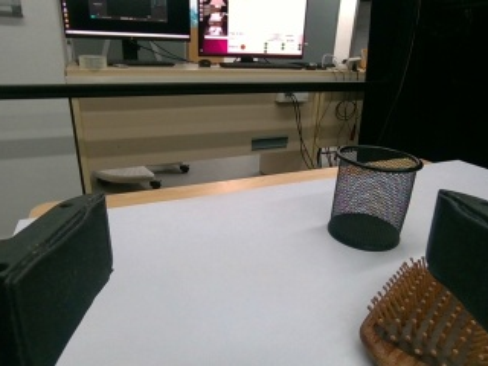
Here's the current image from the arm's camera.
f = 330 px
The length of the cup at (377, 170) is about 5 inches.
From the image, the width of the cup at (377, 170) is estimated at 3 inches.
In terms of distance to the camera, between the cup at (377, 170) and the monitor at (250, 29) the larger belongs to the monitor.
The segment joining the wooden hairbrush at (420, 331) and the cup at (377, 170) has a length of 6 inches.
